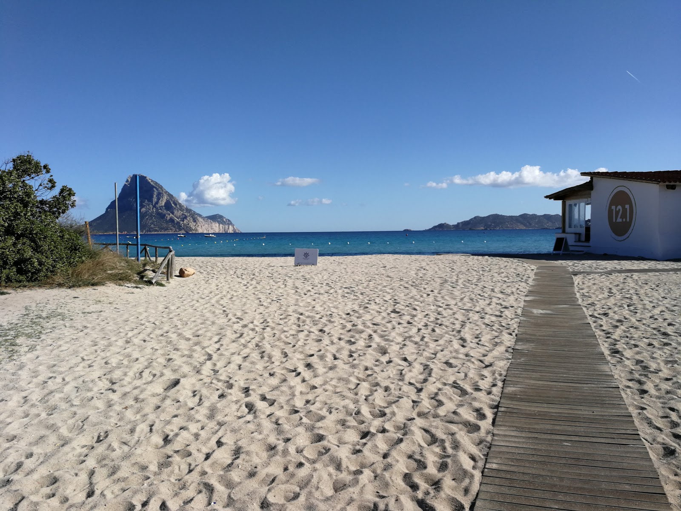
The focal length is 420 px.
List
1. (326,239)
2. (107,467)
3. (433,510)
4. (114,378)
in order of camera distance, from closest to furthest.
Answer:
1. (433,510)
2. (107,467)
3. (114,378)
4. (326,239)

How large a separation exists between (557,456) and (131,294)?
9368 millimetres

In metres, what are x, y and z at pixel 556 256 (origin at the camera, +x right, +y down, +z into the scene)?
(9.85, 0.03, 19.31)

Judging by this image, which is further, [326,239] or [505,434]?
[326,239]

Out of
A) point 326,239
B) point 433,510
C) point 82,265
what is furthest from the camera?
point 326,239

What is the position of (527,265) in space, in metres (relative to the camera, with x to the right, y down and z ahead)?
(6.82, 0.35, 15.48)

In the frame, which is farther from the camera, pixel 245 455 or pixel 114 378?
pixel 114 378

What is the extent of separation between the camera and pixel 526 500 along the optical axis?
99.0 inches

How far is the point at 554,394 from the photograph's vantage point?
3920mm

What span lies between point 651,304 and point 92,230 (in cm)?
1542

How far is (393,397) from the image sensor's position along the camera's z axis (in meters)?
4.03

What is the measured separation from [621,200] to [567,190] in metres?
3.13

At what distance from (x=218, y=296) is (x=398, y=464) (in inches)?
294

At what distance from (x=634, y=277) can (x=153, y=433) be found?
12.1 metres

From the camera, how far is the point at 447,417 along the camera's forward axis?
3.60m

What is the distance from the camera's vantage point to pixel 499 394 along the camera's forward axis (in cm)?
400

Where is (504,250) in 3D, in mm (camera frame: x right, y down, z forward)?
(14864, -443, 38375)

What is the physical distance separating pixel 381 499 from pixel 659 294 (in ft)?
28.4

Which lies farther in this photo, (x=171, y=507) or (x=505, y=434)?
(x=505, y=434)

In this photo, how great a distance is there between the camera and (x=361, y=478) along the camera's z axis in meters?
2.80

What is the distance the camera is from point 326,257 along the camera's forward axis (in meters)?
24.9

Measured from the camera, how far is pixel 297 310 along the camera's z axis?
25.9 feet

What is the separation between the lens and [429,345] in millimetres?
5559
